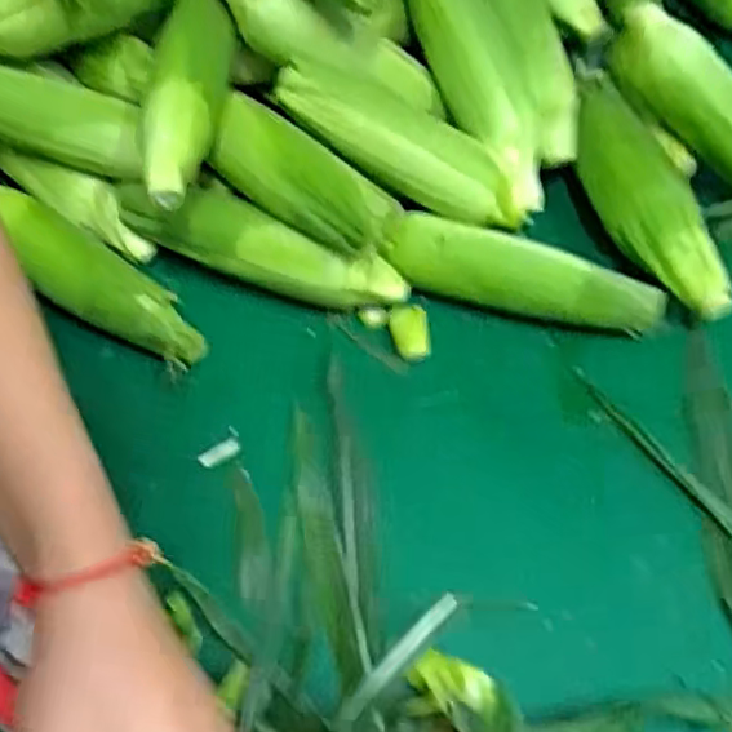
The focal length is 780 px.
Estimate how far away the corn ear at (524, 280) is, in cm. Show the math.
Edge pixels: (383, 244), (665, 314)
Actual span ≈ 21.6 cm
Span in pixels = √((665 − 383)² + (314 − 244)²) = 291 px
Depth = focal length × actual span / span in pixels = 780 × 21.6 / 291 = 57.9 cm
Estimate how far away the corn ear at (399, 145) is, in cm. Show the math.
Edge pixels: (278, 74), (526, 220)
Actual span ≈ 21.0 cm
Span in pixels = √((526 − 278)² + (220 − 74)²) = 288 px
Depth = focal length × actual span / span in pixels = 780 × 21.0 / 288 = 56.9 cm
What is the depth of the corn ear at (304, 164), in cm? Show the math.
Edge pixels: (220, 118), (385, 238)
Actual span ≈ 14.9 cm
Span in pixels = √((385 − 220)² + (238 − 118)²) = 204 px
Depth = focal length × actual span / span in pixels = 780 × 14.9 / 204 = 57.0 cm
